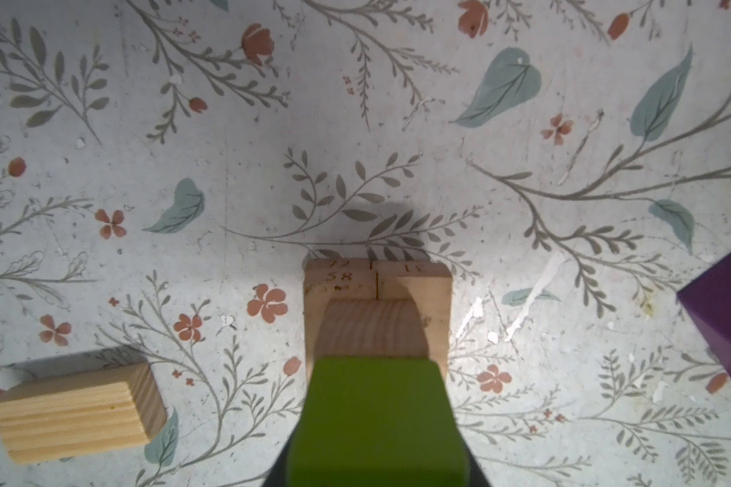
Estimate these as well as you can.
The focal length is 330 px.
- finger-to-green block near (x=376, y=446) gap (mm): 39
